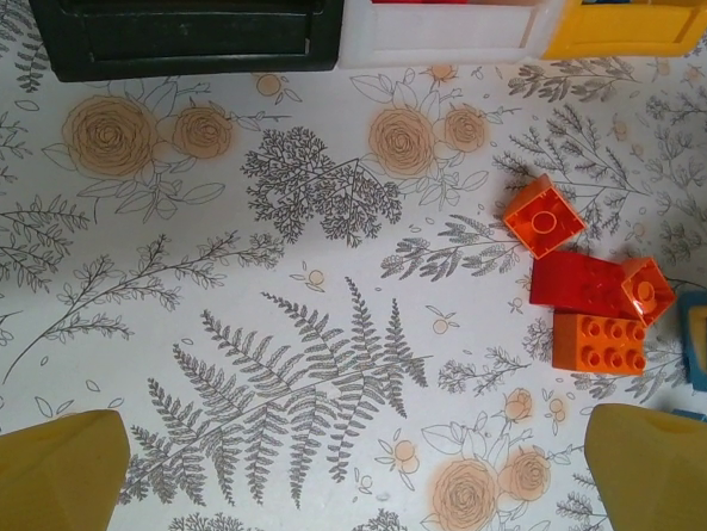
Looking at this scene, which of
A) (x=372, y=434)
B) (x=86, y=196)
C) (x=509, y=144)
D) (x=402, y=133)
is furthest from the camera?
(x=509, y=144)

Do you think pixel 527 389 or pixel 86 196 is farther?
pixel 527 389

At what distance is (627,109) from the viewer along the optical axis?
31.4 centimetres

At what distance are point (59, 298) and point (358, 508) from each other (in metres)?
0.170

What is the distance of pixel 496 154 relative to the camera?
27.7 cm

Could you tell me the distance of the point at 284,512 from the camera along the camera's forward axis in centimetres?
21.8

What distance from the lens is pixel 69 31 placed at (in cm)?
17.0

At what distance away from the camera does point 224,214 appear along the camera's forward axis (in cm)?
22.4

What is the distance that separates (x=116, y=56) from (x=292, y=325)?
139 mm

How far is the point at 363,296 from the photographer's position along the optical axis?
0.241 metres

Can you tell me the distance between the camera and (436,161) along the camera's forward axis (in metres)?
0.263

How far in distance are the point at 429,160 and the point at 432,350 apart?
0.105 metres

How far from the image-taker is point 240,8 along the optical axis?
0.619 feet

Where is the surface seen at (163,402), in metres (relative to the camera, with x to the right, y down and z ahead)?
(-0.085, 0.062, 0.207)

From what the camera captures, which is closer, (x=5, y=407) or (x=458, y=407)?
(x=5, y=407)

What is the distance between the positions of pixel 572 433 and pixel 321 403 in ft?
0.504

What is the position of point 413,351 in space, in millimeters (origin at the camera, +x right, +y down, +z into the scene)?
(31, 45, 247)

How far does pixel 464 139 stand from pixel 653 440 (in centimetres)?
22.1

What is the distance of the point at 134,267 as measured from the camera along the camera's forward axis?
209mm

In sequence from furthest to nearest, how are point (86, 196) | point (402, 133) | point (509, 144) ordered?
1. point (509, 144)
2. point (402, 133)
3. point (86, 196)

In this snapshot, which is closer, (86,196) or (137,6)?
(137,6)

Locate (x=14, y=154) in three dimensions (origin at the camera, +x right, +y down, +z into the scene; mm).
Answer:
(-148, -48, 198)

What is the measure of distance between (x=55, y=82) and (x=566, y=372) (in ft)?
1.010
